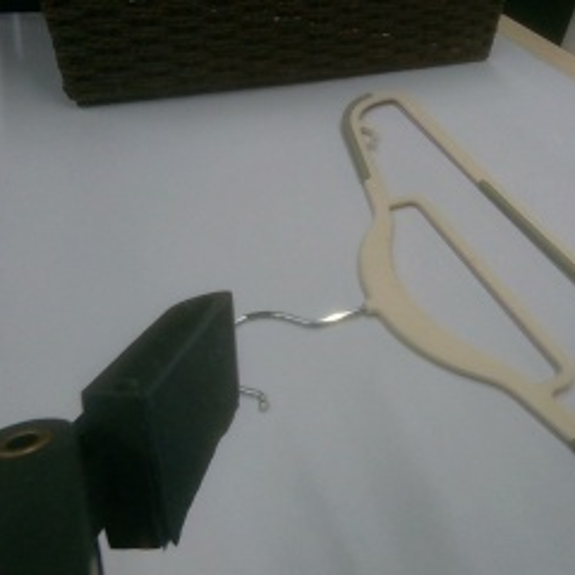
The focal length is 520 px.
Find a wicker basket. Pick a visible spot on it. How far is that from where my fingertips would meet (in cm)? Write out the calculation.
Where the fingertips would meet: at (409, 318), depth ≈ 11.2 cm
Wicker basket: at (142, 49), depth ≈ 36.9 cm
Forward = object depth − fingertip depth = 36.9 − 11.2 = 25.7 cm
Right of the fingertips ≈ -16.9 cm
Down from the fingertips ≈ -17.6 cm
Total distance = √(forward² + right² + down²) = √(25.7² + (-16.9)² + (-17.6)²) = 35.4 cm
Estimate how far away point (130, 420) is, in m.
0.064
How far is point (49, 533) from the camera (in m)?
0.048
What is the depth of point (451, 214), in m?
0.329
